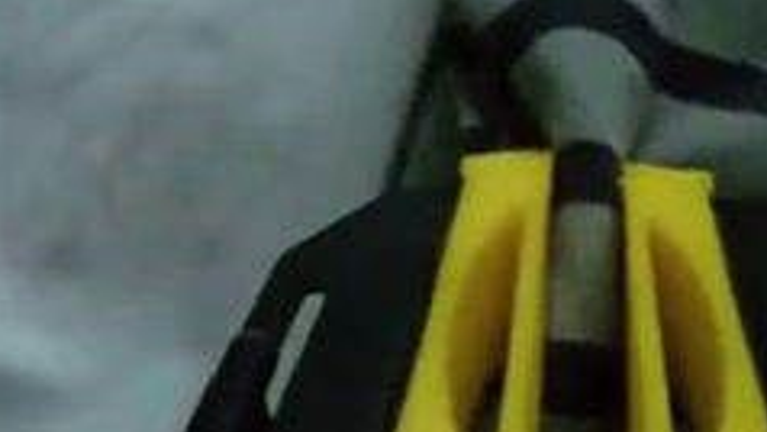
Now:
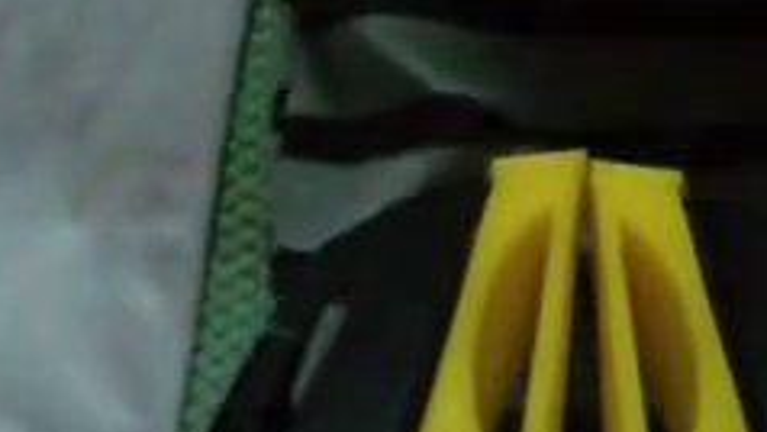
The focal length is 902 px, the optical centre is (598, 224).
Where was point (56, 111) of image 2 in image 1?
[184, 238]
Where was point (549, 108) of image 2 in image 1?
hidden
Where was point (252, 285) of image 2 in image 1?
out of view
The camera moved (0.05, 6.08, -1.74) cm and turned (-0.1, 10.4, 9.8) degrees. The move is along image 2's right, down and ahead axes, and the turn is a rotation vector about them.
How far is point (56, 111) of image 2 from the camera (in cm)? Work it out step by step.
In image 1: (184, 238)
Lens distortion: too large to triangulate
Depth by eye: about 23.8 cm
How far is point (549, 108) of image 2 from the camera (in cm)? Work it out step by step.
In image 1: hidden, so can't triangulate
Depth by eye: about 22.2 cm
